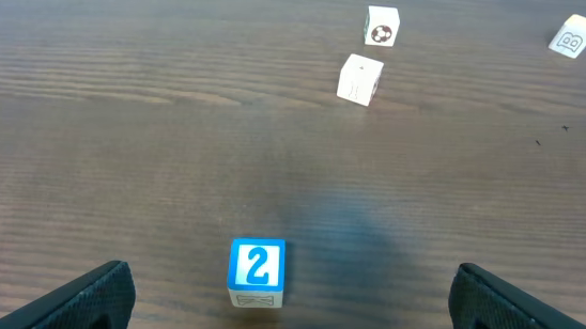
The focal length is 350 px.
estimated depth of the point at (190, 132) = 11.2 inches
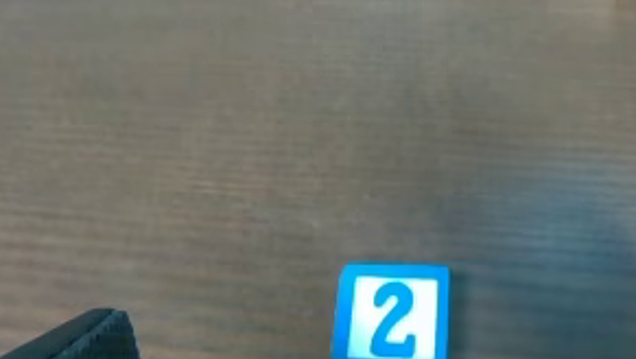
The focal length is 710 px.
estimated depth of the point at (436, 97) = 10.6 inches
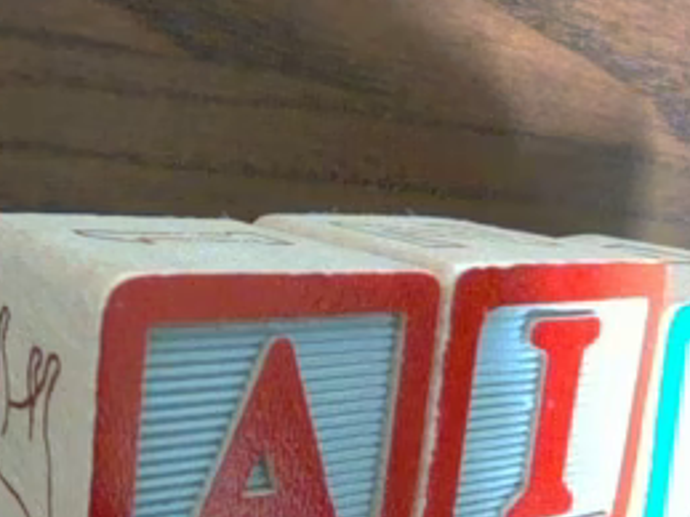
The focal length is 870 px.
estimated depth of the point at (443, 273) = 2.8 inches
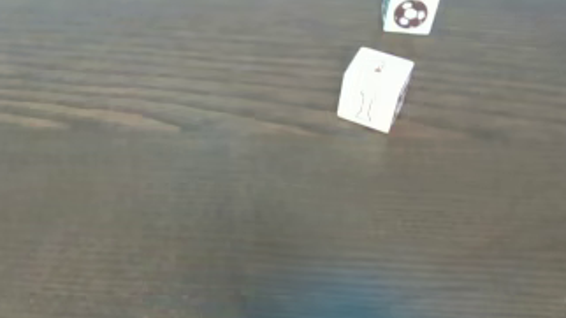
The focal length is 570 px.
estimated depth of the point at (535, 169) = 12.1 inches
